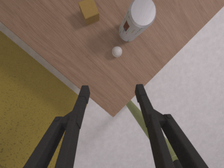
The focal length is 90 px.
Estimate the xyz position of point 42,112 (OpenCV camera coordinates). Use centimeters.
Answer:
(-41.2, 17.0, 54.6)

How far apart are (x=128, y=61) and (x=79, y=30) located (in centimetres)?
19.7

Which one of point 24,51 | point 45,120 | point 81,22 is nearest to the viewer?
point 81,22

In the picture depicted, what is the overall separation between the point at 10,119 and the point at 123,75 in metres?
0.52

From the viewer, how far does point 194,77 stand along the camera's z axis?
127.5 cm

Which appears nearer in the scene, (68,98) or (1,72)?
(1,72)

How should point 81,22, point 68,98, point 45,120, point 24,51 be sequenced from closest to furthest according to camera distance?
point 81,22 < point 45,120 < point 68,98 < point 24,51

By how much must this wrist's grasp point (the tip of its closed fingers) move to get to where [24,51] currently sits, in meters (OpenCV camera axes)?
(-0.908, -0.342, 0.812)

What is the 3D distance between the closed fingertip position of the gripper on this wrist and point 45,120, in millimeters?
572

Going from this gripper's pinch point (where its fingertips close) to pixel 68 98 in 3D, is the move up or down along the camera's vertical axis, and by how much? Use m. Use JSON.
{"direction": "down", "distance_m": 0.133}

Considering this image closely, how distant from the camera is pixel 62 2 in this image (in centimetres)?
28.6

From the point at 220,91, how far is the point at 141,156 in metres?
1.54

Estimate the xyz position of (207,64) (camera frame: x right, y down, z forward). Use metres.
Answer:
(1.308, -0.272, 1.260)

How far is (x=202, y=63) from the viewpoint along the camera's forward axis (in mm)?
1250

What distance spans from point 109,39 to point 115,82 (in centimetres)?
15.6

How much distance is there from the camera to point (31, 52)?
978mm

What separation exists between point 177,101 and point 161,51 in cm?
126.7

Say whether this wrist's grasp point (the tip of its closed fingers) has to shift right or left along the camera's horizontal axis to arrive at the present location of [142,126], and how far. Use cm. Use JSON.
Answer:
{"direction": "right", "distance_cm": 23.0}

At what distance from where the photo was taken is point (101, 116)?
47.54 inches

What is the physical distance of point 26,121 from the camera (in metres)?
0.44

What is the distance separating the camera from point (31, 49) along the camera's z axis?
97.3 centimetres

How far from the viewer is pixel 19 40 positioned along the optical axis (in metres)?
0.95

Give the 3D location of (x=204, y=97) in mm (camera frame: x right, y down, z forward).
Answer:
(1362, 199, 1352)

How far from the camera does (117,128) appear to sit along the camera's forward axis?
4.157 feet

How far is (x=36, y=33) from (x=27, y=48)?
964mm

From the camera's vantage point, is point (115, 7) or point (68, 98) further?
point (68, 98)
